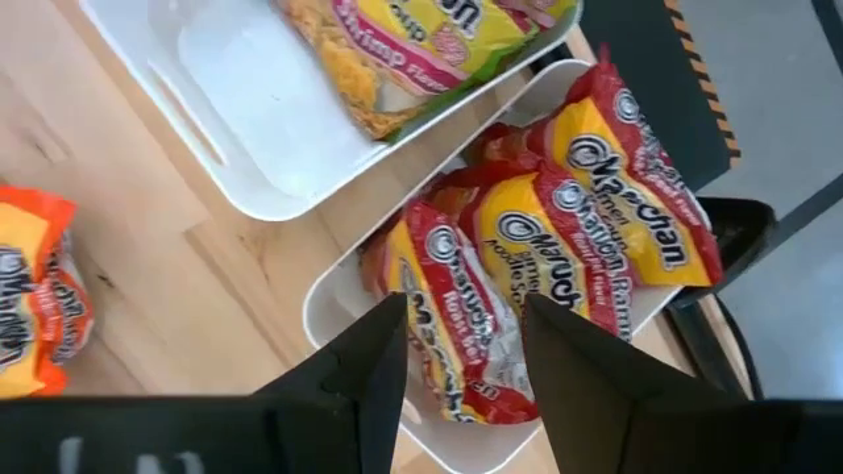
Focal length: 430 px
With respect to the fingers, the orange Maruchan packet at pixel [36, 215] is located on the left.
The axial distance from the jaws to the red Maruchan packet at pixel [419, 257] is 0.072 m.
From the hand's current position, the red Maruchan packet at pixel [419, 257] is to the left.
